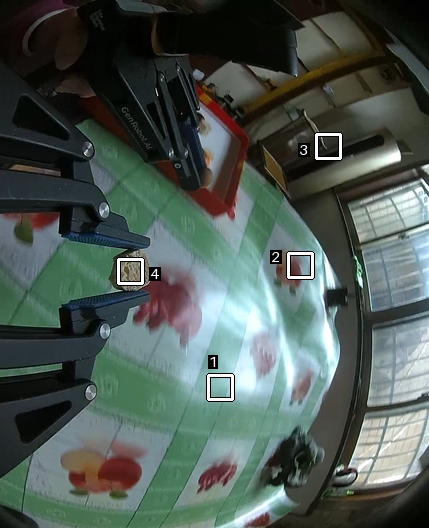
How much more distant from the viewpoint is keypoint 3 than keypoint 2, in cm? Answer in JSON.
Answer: {"result_cm": 94.1}
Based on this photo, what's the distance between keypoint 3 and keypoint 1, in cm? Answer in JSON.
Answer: {"result_cm": 208.9}
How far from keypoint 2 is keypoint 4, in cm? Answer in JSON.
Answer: {"result_cm": 39.8}
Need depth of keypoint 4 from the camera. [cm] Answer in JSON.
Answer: {"result_cm": 11.2}
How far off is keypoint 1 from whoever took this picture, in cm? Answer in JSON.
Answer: {"result_cm": 22.9}
